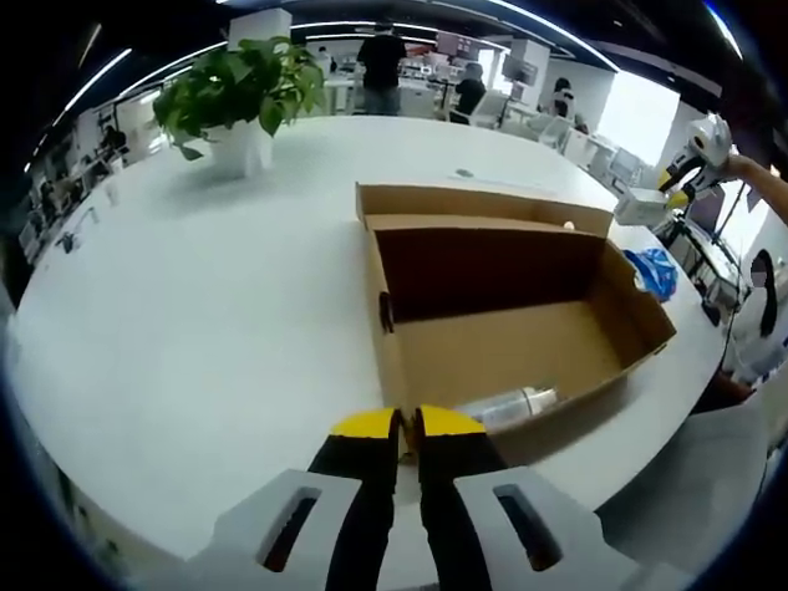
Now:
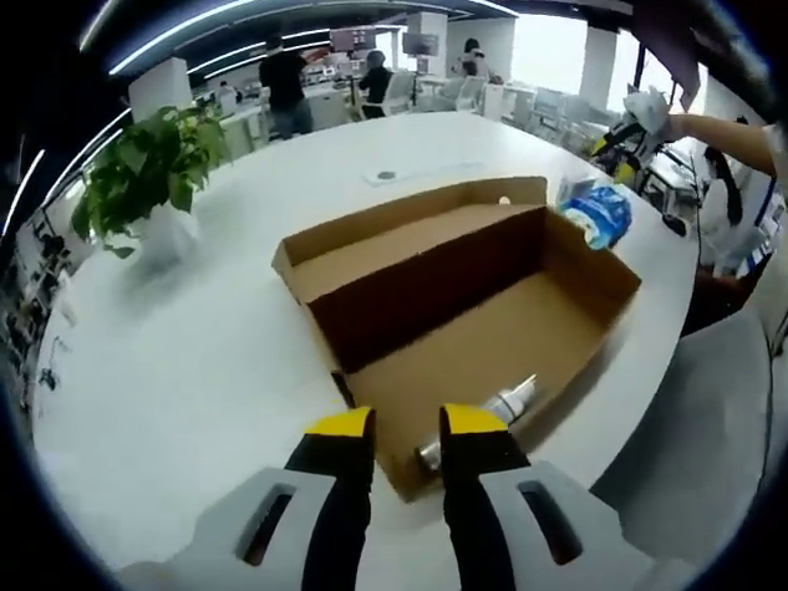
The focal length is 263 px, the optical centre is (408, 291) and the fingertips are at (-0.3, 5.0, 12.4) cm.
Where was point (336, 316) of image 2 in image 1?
[398, 258]
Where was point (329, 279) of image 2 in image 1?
[399, 222]
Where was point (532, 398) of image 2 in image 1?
[549, 405]
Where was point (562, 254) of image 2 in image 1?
[609, 288]
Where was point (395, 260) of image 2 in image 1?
[464, 226]
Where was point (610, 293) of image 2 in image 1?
[644, 335]
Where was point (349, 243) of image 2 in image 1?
[420, 213]
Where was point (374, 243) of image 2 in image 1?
[442, 217]
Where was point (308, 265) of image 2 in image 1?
[374, 215]
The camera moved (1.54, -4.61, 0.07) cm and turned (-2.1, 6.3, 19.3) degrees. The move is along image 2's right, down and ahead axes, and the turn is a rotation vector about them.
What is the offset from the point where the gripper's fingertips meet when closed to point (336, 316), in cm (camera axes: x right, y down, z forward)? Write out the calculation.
Match in image 1: (398, 258)
Lens distortion: small
Without the rotation = (398, 258) rotated by (2.1, -6.3, -19.3) degrees = (357, 258)
Parallax in y = 258 - 316 = -58 px
Pixels from centre = 258 - 291 = -33 px
Depth = (focal length * move down - pixels from centre * move ahead) / parallax = (263 * (-4.61) - (-33) * 0.07) / (-58) = (-1212.43 - (-2.31)) / (-58) = -1210.12 / (-58) = 20.9 cm
Right of the camera = (x - centre x) * depth / focal length = (336 - 408) * 20.9 / 263 = -5.7 cm
Down from the camera = (y - centre y) * depth / focal length = (316 - 291) * 20.9 / 263 = 2.0 cm
From the fingertips = (right, down, depth) - fingertips = (-5.7, 2.0, 20.9) - (-0.3, 5.0, 12.4) = (-5.4, -3.0, 8.5) cm
Would the fingertips close on that exact spot? no
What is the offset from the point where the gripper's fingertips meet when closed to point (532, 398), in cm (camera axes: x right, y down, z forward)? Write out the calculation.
Match in image 1: (549, 405)
Lens distortion: too large to triangulate
Estimated depth ~ 20.1 cm
Right of the camera ~ 11.0 cm
Down from the camera ~ 9.5 cm
From the fingertips = (right, down, depth) - fingertips = (11.0, 9.5, 20.1) - (-0.3, 5.0, 12.4) = (11.3, 4.5, 7.7) cm
Would the fingertips close on that exact spot? no
